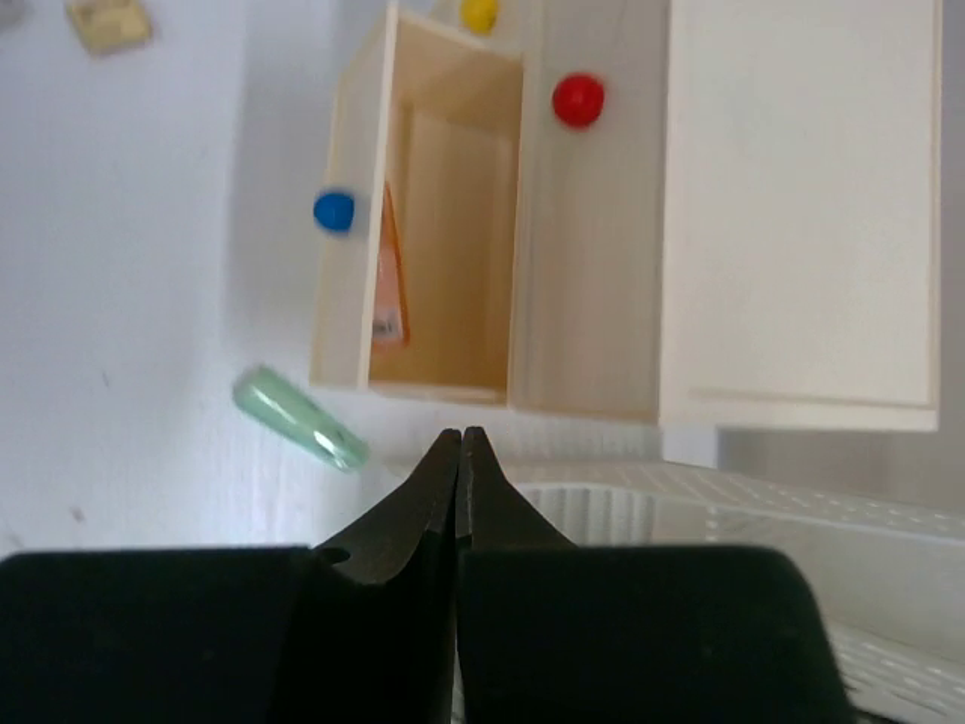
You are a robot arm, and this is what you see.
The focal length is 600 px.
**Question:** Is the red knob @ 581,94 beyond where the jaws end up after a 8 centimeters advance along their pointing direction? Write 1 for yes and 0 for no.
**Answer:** 1

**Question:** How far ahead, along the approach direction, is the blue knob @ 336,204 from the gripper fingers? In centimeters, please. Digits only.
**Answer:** 12.4

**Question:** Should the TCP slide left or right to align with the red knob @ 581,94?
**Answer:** right

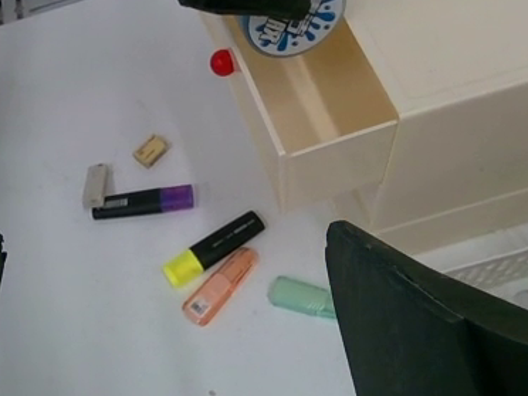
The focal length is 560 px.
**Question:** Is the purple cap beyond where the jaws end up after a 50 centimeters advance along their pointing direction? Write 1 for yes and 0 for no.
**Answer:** 0

